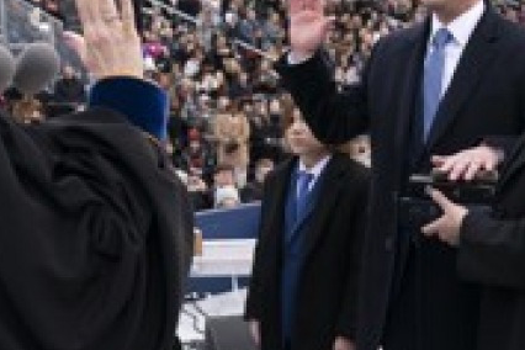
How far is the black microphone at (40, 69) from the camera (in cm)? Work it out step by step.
Opposite edges: (34, 43), (34, 95)
True size across the view ~ 12.1 cm
Size in the image = 95 - 43 = 52 px
Focal length ~ 920 px
Distance from the camera = focal length * true size / size in the image = 920 * 12.1 / 52 = 214.1 cm
